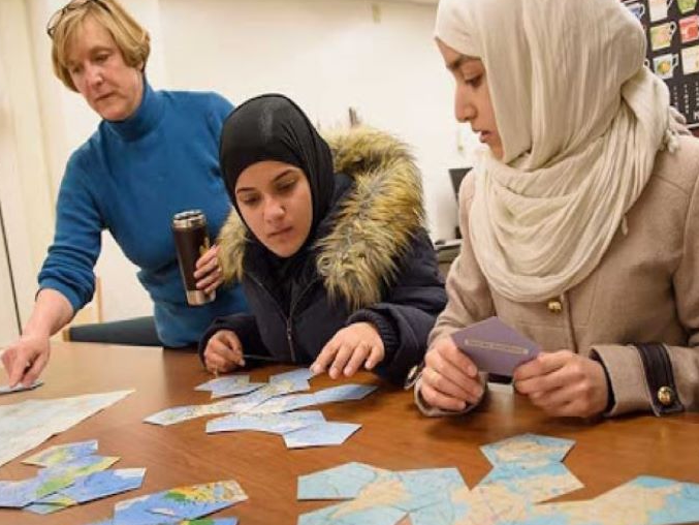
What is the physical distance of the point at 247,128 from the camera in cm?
139

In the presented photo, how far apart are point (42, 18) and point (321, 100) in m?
2.22

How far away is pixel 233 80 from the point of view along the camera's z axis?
17.3 ft

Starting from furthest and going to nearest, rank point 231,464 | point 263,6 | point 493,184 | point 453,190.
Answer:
1. point 453,190
2. point 263,6
3. point 493,184
4. point 231,464

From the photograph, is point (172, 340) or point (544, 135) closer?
point (544, 135)

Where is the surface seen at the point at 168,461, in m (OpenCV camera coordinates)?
(-0.26, 0.28, 1.02)

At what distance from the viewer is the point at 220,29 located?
17.0 ft

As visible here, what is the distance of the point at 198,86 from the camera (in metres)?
5.11

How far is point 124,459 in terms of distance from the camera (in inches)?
41.9

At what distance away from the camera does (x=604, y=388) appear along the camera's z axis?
0.89m

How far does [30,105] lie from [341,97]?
2.43 meters

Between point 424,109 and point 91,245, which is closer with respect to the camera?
point 91,245

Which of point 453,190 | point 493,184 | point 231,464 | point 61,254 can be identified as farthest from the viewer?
point 453,190

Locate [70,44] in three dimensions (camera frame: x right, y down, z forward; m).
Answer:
(-0.70, -0.54, 1.77)

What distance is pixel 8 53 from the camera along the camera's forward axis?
444cm

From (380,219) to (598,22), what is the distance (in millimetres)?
554

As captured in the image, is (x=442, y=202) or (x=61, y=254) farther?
(x=442, y=202)

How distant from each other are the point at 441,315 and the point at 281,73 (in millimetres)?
4627

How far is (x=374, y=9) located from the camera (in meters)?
6.03

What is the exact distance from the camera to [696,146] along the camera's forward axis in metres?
0.97

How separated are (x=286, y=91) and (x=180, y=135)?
12.4 ft

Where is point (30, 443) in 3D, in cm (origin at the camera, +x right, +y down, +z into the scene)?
(-55, 31, 124)

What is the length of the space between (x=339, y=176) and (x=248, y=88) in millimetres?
4061
